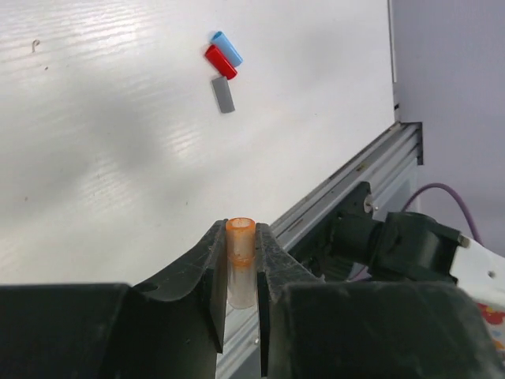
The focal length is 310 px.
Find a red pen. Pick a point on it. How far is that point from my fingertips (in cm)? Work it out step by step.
Where the fingertips would meet: pixel (242, 227), depth ≈ 14.9 cm
Red pen: pixel (215, 55), depth ≈ 25.5 cm
Ahead = object depth - fingertip depth = 25.5 - 14.9 = 10.6 cm
Right of the fingertips ≈ -2.7 cm
Down from the fingertips ≈ -13.1 cm
Distance = √(ahead² + right² + down²) = √(10.6² + (-2.7)² + (-13.1)²) = 17.1 cm
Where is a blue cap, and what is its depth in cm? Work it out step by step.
Position in the image: (219, 39)
Edge pixels: (215, 35), (240, 63)
Size in pixels = √((240 - 215)² + (63 - 35)²) = 38 px
Actual size ≈ 3.1 cm
Depth = focal length · actual size / size in pixels = 310 · 3.1 / 38 = 25.3 cm
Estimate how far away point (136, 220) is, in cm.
23.9
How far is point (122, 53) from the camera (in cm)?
21.1
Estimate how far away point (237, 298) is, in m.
0.138
